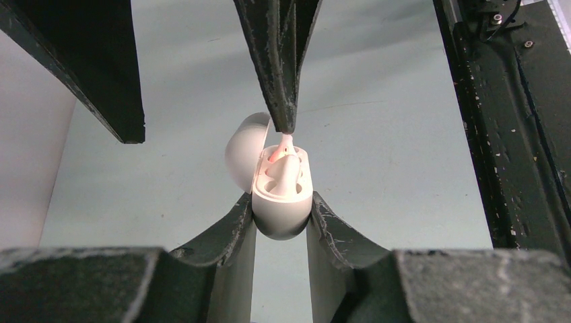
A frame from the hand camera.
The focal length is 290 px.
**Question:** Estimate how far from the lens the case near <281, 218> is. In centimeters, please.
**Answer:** 11 cm

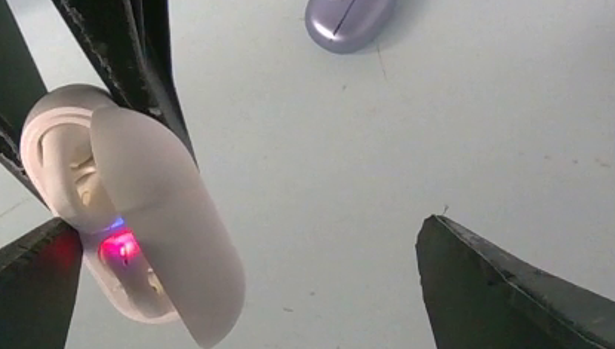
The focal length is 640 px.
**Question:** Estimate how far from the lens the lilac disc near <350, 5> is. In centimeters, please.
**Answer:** 39 cm

